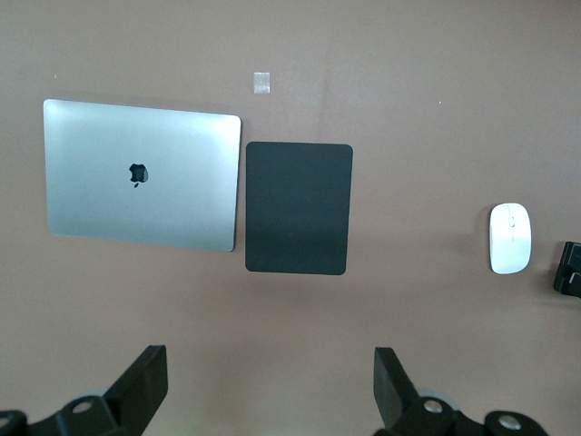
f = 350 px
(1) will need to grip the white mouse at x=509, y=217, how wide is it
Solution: About 6.0 centimeters.
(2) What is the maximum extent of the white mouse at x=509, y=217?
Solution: About 10.8 centimeters.
